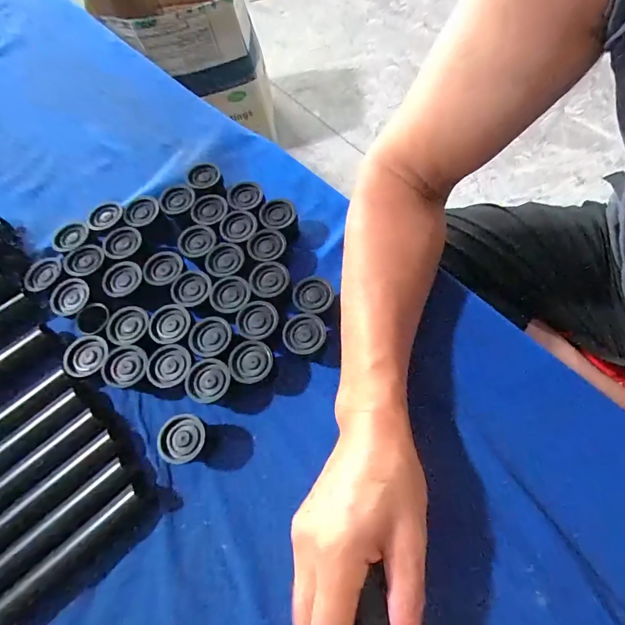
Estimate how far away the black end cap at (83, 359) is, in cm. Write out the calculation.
Edge pixels: (63, 356), (108, 356)
Real size ≈ 3.8 cm
Apparent size = 108 − 63 = 45 px
Focal length ≈ 370 px
Distance = focal length × real size / apparent size = 370 × 3.8 / 45 = 31.2 cm
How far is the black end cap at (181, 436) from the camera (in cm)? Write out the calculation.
Edge pixels: (182, 414), (182, 464)
Real size ≈ 4.0 cm
Apparent size = 464 − 414 = 50 px
Distance = focal length × real size / apparent size = 370 × 4.0 / 50 = 29.6 cm
